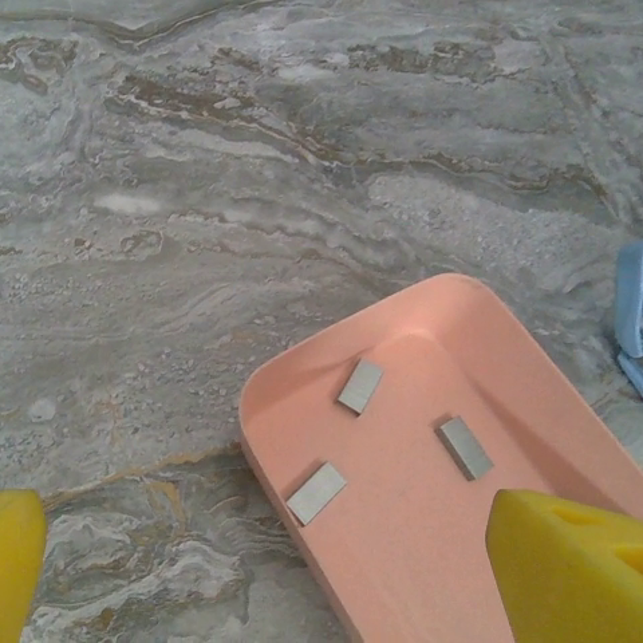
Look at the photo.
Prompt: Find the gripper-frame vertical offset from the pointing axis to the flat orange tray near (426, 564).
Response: 0.113 m down

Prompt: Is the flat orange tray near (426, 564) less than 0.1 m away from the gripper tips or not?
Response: nope

